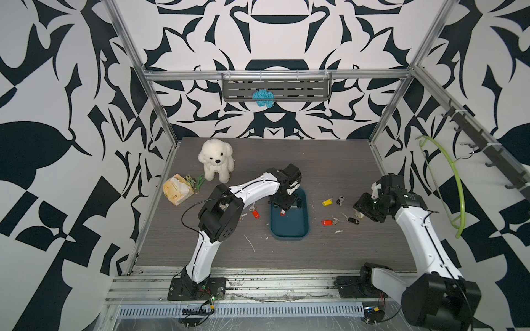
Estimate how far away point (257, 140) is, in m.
1.238
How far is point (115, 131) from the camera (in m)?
0.789
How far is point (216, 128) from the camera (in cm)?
119.5
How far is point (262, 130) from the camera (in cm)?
121.0
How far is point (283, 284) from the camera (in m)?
0.765
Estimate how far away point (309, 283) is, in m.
0.767
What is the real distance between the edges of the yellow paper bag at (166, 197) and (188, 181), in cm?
11.5
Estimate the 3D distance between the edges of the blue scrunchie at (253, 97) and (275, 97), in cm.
9.6
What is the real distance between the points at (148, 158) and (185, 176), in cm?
18.8
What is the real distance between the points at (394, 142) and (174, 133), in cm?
120.5
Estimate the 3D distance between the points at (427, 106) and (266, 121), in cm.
73.1
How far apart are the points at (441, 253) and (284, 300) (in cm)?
51.4
